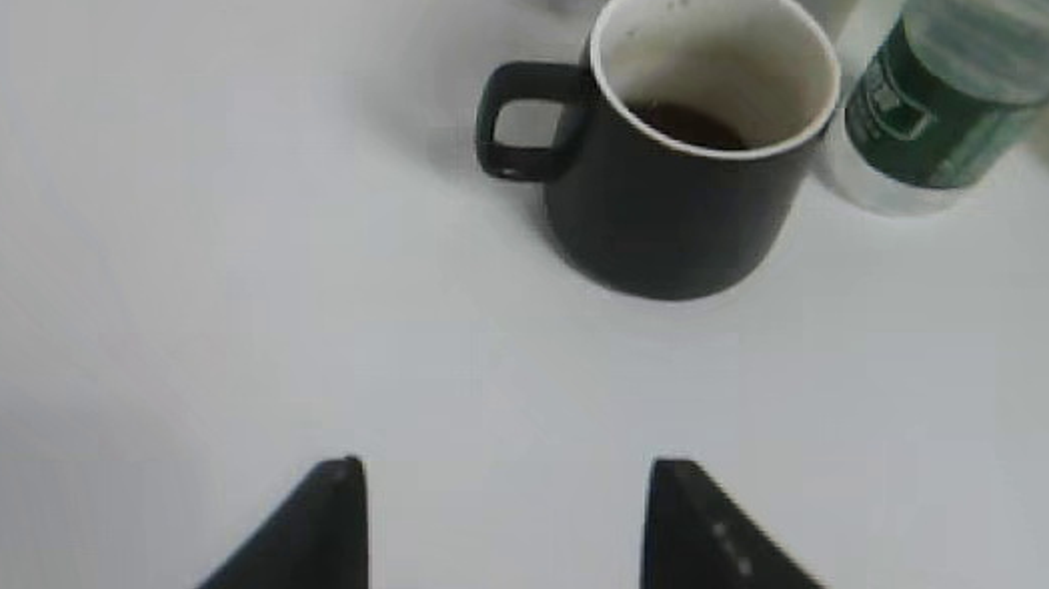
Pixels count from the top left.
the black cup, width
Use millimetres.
roughly 114 millimeters
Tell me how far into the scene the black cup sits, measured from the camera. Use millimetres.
roughly 327 millimeters
